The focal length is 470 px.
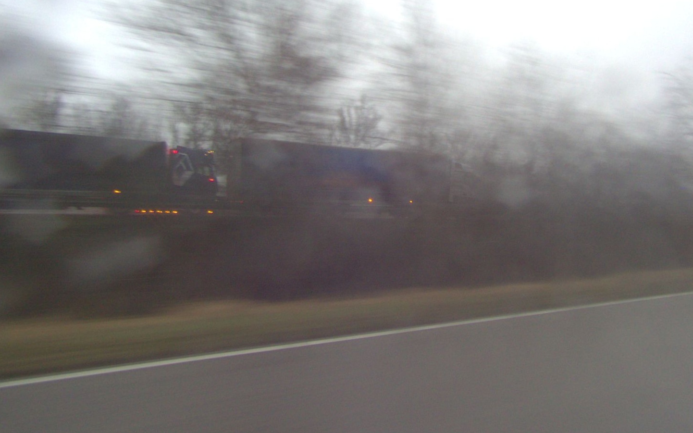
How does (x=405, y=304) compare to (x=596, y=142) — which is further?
(x=596, y=142)

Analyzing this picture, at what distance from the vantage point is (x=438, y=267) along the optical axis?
12.6m

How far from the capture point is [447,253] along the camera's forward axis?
12.3 metres

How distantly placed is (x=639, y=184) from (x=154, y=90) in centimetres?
1695

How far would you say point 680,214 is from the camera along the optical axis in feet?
57.0

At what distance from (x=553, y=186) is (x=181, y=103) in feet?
37.2

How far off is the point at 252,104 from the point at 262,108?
25 centimetres

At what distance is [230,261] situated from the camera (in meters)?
10.3

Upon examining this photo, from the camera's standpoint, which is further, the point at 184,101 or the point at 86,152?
the point at 184,101

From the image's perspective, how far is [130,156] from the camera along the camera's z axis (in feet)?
32.8

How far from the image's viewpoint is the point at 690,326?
628 centimetres

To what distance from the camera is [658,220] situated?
16768 mm

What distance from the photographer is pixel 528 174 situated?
45.5 feet

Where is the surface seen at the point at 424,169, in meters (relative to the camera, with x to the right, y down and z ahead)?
(2.02, -1.19, 12.27)

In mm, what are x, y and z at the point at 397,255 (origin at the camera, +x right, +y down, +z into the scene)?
(1238, 900, 11384)

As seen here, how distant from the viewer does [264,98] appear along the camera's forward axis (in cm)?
1024

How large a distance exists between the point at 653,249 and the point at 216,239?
15276 mm

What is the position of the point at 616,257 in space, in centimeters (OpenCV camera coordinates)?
(910, 132, 1551)

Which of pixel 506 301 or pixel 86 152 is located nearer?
pixel 506 301

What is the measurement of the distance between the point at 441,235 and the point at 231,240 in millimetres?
5222

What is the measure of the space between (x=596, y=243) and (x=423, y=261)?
6879mm

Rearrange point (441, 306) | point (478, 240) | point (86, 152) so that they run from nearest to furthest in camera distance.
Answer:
point (441, 306)
point (86, 152)
point (478, 240)

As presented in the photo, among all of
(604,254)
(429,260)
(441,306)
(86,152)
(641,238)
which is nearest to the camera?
(441,306)
